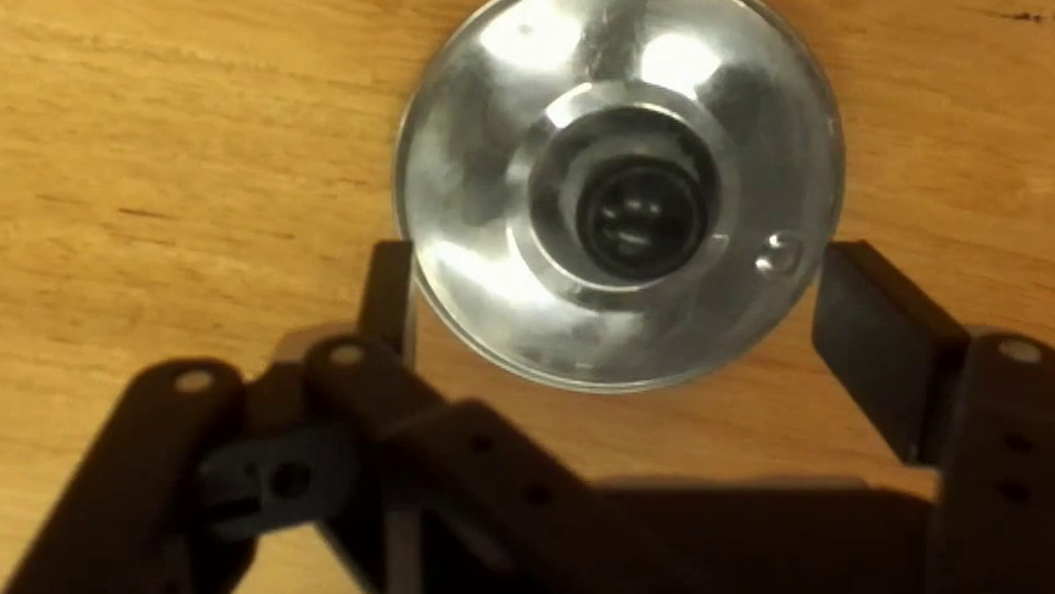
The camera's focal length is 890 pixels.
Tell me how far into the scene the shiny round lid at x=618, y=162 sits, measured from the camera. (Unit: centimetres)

17.5cm.

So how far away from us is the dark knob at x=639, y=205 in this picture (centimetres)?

17.3cm.

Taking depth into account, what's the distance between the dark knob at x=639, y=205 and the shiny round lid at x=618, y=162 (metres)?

0.009m.

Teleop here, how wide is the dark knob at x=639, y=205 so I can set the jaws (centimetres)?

2.5cm.

